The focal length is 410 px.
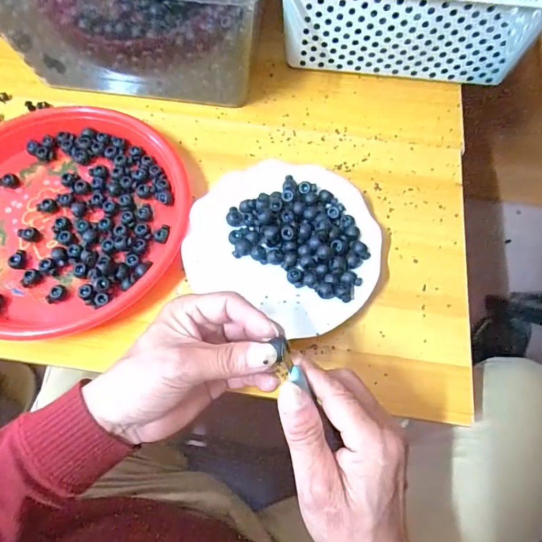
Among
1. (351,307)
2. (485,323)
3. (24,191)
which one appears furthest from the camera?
(485,323)

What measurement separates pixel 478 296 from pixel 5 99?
0.934 m

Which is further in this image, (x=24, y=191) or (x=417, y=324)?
(x=24, y=191)

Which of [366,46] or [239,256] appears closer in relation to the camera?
[239,256]

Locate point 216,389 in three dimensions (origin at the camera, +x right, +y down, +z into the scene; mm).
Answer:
(-41, 90, 306)

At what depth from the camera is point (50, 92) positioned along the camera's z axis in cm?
48.8

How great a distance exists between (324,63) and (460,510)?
49.3cm

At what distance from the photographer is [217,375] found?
0.260 m

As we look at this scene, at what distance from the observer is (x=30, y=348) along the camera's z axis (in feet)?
1.687

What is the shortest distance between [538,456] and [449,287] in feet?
0.572

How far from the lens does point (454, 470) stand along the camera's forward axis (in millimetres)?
376

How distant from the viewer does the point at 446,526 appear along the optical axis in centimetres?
36.2

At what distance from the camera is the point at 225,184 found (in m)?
0.413

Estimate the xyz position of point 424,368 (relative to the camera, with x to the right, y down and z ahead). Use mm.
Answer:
(138, 88, 366)

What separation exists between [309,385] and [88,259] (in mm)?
250

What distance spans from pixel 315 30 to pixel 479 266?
0.681 metres

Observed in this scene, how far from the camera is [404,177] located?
44.7 centimetres

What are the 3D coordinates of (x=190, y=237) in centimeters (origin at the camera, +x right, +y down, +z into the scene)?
(-7.8, -3.2, 39.1)

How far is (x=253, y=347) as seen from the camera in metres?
0.262

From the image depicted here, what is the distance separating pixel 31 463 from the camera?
0.255 metres

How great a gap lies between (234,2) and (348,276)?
0.257 m

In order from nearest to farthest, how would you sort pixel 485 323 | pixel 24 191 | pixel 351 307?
pixel 351 307 < pixel 24 191 < pixel 485 323
